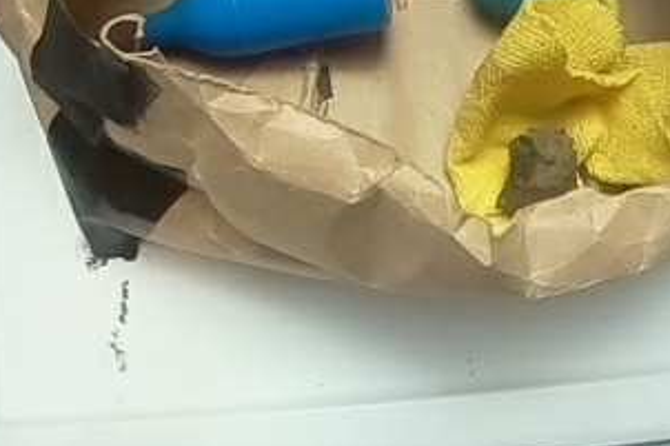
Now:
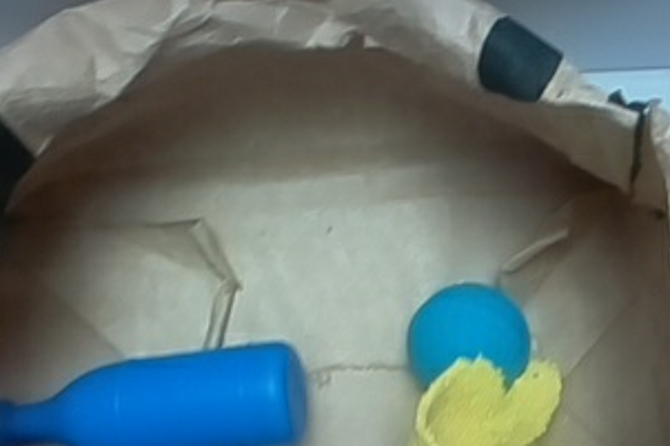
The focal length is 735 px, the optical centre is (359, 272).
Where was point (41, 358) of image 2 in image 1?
out of view
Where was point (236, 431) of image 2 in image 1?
[334, 5]
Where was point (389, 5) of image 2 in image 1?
out of view
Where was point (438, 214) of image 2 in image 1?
out of view
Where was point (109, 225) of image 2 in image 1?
out of view
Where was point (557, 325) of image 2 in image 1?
out of view
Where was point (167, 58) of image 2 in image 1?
out of view
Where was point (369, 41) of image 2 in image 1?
out of view
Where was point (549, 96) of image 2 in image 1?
out of view
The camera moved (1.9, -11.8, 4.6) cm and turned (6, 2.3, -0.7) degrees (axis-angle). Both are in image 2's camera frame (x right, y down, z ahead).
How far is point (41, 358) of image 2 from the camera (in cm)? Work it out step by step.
Match in image 1: out of view, so can't triangulate
Depth by eye ≈ 26.3 cm
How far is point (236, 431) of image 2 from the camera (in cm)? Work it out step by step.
Match in image 1: (334, 5)
Lens distortion: small
With the camera's turn undone = (334, 5) rotated by (-6, -2.3, 0.7) degrees = (308, 88)
Shift in y = 88 - 431 = -343 px
Pixels from centre = 88 - 272 = -184 px
Depth = (focal length × move down - pixels from centre × move ahead) / shift = (735 × (-11.8) - (-184) × 4.6) / (-343) = (-8673 - (-846.4)) / (-343) = -7826.6 / (-343) = 22.8 cm
